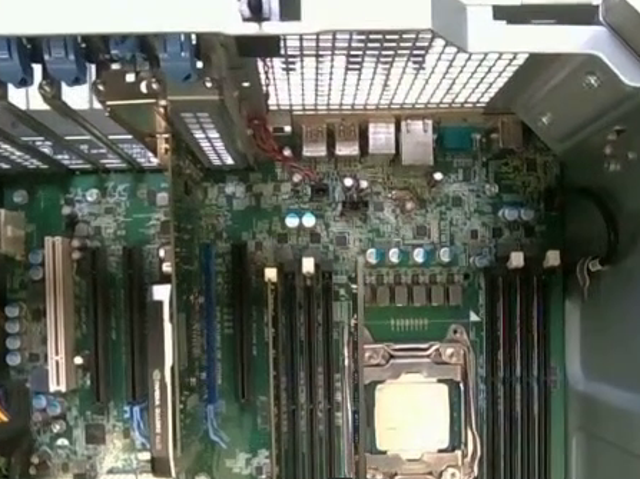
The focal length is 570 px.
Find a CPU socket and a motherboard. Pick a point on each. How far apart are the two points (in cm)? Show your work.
CPU socket: pixel (420, 385), depth ≈ 32.0 cm
Motherboard: pixel (232, 339), depth ≈ 32.4 cm
Difference across the image ≈ 11.0 cm
Depth difference = 32.4 - 32.0 = 0.4 cm
Total distance = sqrt(difference across the image^2 + depth difference^2) = sqrt(11.0^2 + 0.4^2) = 11.0 cm
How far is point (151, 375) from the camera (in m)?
0.255
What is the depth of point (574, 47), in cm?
18.9
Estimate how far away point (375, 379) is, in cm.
32.0
